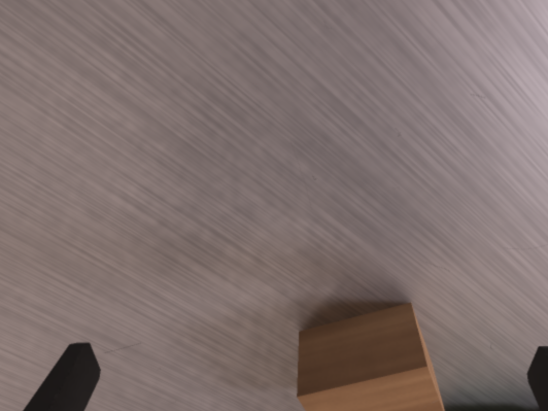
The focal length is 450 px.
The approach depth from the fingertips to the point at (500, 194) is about 0.027 metres.
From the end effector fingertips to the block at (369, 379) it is 0.020 metres.
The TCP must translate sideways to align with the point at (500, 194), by 0.044 metres right.
